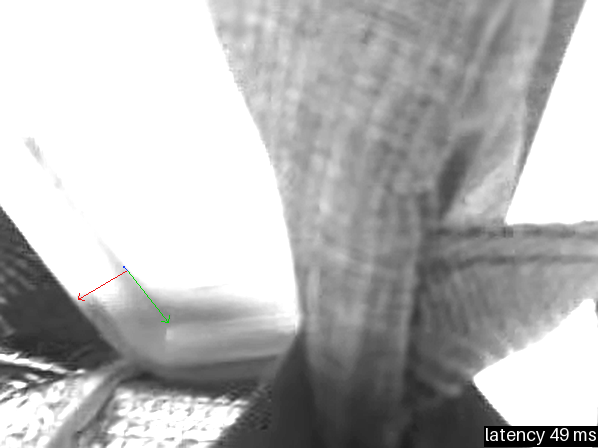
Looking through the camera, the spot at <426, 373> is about 91 millimetres away.
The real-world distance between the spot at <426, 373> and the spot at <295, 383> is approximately 16 millimetres.
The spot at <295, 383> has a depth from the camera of 91 millimetres.
